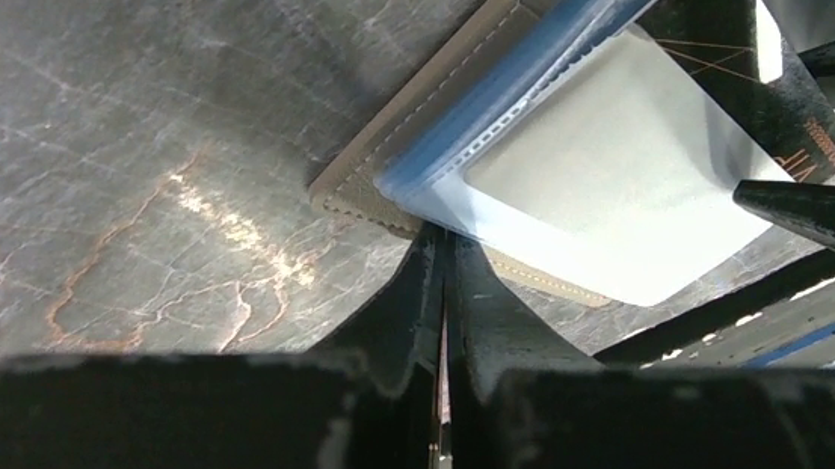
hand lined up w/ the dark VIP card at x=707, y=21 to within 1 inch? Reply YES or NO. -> NO
